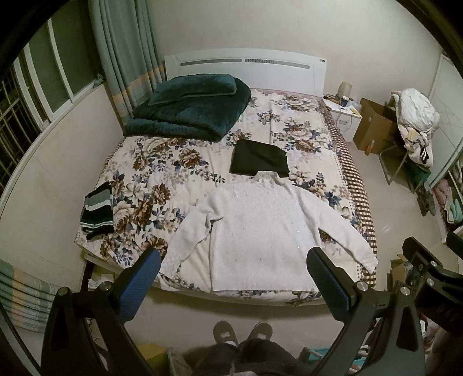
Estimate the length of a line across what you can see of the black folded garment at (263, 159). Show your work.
Real span ≈ 31.6 cm
Edge pixels: (231, 155), (287, 162)
Apparent span = √((287 - 231)² + (162 - 155)²) = 56 px
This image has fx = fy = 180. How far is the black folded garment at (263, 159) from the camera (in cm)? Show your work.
Distance from the camera = focal length × real span / apparent span = 180 × 31.6 / 56 = 101.6 cm
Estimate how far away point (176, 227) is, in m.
0.78
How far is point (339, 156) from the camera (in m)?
1.00
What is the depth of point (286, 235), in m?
0.73
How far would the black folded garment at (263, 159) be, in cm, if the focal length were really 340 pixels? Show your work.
Distance from the camera = focal length × real span / apparent span = 340 × 31.6 / 56 = 191.9 cm
